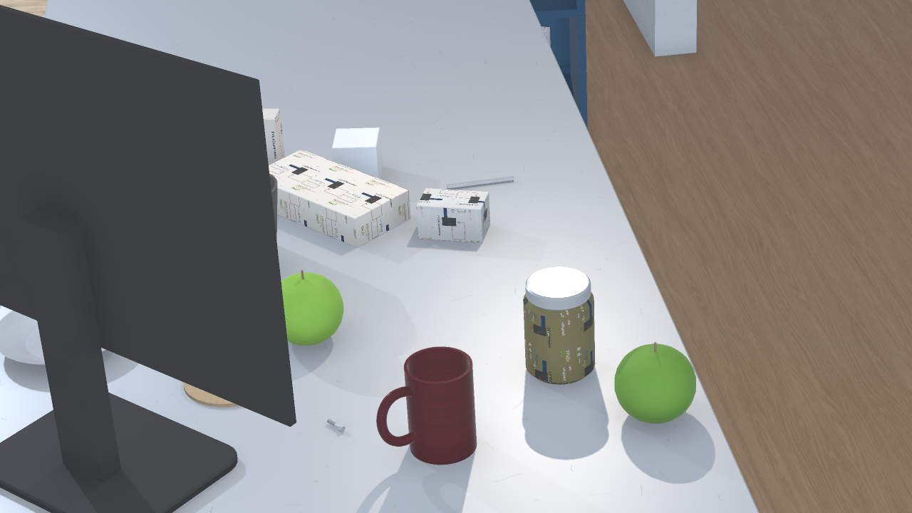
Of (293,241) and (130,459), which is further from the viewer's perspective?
(293,241)

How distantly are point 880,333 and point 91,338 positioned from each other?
6.131ft

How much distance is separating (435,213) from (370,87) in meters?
0.46

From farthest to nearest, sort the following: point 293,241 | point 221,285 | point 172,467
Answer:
point 293,241, point 172,467, point 221,285

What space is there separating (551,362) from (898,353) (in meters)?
1.46

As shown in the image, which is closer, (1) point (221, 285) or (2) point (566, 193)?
(1) point (221, 285)

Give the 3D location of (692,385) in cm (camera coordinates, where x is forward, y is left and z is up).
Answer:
(186.3, -23.0, -12.6)

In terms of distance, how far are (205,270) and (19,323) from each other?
53.6 centimetres

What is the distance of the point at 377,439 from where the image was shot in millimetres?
1888

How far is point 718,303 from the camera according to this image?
3.42m

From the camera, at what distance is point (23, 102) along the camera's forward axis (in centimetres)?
169.5

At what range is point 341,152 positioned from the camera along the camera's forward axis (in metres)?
2.35

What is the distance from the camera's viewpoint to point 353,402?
6.388ft

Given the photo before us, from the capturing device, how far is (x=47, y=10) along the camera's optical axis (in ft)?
9.66

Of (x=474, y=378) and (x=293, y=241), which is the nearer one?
(x=474, y=378)

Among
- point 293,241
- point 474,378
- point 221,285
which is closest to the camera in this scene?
point 221,285

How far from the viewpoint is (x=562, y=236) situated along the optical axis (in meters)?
2.23

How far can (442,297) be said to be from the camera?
83.60 inches

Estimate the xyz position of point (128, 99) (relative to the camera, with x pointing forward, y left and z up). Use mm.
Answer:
(1600, 274, 131)

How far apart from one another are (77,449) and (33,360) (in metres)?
0.22

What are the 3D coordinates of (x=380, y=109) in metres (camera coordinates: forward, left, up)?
(2.566, 0.101, 0.197)

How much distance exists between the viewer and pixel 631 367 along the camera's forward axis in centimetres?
185.9

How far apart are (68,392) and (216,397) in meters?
0.20
